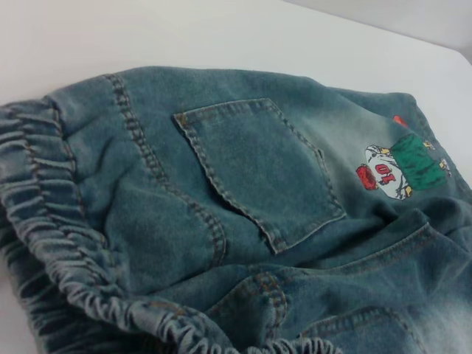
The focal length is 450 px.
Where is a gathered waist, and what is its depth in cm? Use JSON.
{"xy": [66, 258], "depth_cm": 19.9}
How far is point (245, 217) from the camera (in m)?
0.272
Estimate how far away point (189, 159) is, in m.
0.286
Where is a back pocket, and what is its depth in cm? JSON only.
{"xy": [258, 169], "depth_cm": 32.2}
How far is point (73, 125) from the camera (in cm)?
23.0
